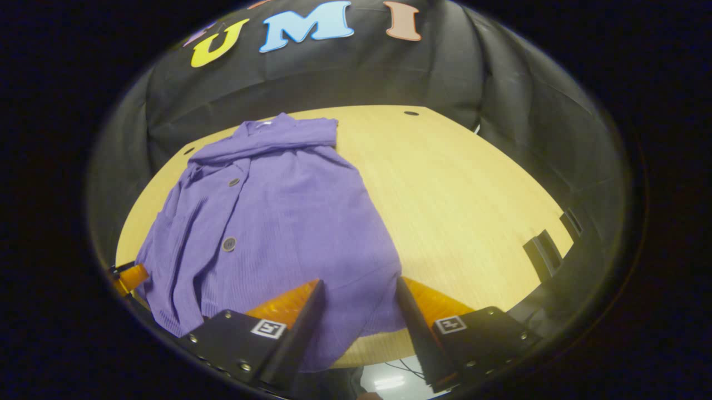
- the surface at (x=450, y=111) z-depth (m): 0.611
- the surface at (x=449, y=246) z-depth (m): 0.175
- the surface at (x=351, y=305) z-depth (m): 0.133
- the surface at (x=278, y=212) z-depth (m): 0.205
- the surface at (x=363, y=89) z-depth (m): 0.561
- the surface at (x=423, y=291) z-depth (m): 0.113
